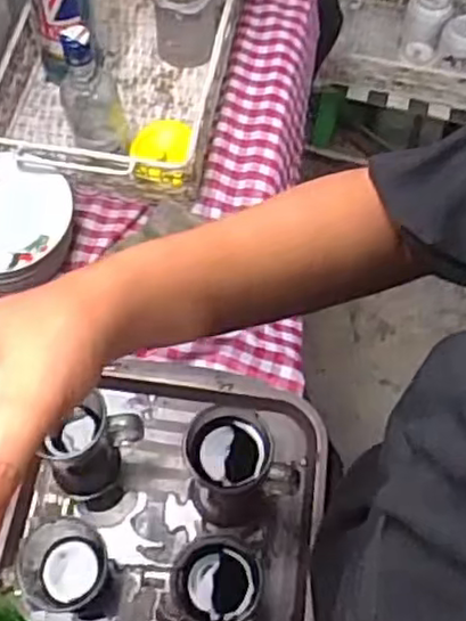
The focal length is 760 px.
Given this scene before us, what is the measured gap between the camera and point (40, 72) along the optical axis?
0.973 metres

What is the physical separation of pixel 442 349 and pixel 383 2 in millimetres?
1263

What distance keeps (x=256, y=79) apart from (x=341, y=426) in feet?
2.839

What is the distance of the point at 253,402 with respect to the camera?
2.657 ft

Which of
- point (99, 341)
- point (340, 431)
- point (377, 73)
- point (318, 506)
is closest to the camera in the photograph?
point (99, 341)

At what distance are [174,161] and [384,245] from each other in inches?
16.80

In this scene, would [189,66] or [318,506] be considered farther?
[189,66]

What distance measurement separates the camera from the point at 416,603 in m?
0.386

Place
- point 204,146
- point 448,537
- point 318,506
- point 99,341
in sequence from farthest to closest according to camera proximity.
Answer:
point 204,146 → point 318,506 → point 448,537 → point 99,341

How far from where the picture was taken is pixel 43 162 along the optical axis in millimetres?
817

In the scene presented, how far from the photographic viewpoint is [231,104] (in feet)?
3.105

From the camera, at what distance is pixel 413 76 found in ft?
4.577

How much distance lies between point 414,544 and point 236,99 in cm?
67.9

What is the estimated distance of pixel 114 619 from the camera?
72.9 centimetres

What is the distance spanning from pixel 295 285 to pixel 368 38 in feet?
4.075

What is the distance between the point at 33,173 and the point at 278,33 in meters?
0.406

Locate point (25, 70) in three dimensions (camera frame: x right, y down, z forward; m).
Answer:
(-0.274, -0.317, 0.975)

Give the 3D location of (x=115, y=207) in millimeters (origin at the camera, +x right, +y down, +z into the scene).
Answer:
(-137, -120, 878)

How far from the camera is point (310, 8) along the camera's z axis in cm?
104.1

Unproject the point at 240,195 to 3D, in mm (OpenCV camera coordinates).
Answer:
(9, -135, 887)

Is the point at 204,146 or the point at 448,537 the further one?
the point at 204,146

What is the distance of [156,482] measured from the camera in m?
0.779

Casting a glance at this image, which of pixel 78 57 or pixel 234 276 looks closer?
pixel 234 276
